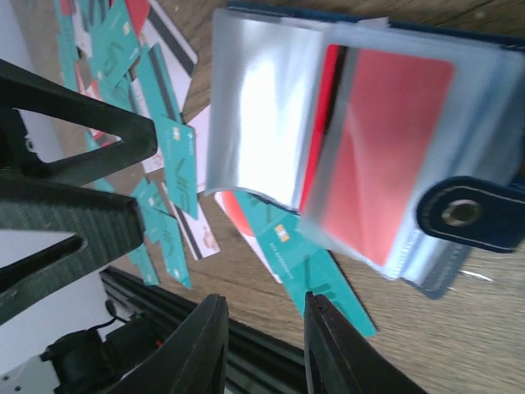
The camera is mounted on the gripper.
**Question:** To keep the red card at (398, 94) from colliding with the sleeved teal plastic card at (139, 256), which sideways direction in the image should it not be moved, right or left?
**Answer:** left

**Question:** Would a student be correct in claiming the camera is closer to the sleeved teal plastic card at (139, 256) than to the teal credit card at (305, 267)?
**Answer:** no

**Question:** In a mirrored, selfie-style preview of this shot, which way from the red card at (398, 94) is the teal credit card at (305, 267): right or left?
**Answer:** right

**Question:** If this photo were rotated 90 degrees counterclockwise, would the sleeved teal plastic card at (139, 256) be below or above the teal credit card at (305, 267)?
**Answer:** below

